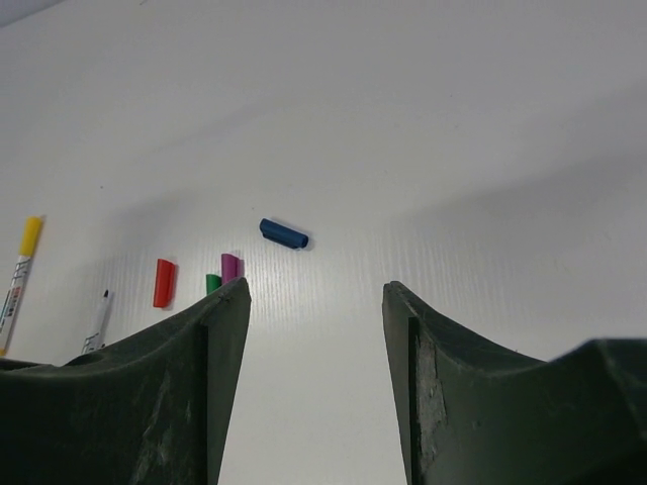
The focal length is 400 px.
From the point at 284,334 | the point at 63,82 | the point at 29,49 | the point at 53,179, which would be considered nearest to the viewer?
the point at 284,334

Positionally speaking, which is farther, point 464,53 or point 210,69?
point 210,69

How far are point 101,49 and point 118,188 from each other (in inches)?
8.35

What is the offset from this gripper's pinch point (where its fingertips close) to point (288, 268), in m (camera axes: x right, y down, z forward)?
(-0.030, 0.006, 0.163)

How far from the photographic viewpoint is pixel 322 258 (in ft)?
1.002

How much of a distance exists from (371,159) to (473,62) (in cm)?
11.3

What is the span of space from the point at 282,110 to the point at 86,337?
26.8cm

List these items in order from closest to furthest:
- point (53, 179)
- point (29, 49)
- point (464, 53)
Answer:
point (464, 53), point (53, 179), point (29, 49)

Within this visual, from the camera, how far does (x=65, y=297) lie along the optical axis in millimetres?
376

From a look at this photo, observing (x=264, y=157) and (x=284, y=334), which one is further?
(x=264, y=157)

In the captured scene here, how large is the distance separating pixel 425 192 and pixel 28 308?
393 mm

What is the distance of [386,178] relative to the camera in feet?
1.016

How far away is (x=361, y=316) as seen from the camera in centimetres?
28.2

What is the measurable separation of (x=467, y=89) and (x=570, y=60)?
0.075 metres

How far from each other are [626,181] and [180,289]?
0.340 m

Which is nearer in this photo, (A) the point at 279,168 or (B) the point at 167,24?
(A) the point at 279,168

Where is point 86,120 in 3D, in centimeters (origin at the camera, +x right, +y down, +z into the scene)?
(-28.0, -13.6, 45.1)

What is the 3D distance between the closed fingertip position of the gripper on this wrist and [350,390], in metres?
0.148

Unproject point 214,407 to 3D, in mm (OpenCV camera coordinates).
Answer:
(-32, 46, 109)

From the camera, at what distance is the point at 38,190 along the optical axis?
17.28 inches

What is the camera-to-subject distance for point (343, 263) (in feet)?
0.982

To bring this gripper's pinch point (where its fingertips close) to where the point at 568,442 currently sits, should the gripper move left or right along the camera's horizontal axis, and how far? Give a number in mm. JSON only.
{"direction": "right", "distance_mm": 27}

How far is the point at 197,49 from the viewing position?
42.7 centimetres

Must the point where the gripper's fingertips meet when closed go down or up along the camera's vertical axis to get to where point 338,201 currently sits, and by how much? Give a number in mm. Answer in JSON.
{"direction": "up", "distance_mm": 47}

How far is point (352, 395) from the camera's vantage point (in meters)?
0.268

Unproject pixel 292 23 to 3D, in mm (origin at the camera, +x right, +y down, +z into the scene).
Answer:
(-38, -215, 394)

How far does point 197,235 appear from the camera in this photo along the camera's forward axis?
1.147 ft
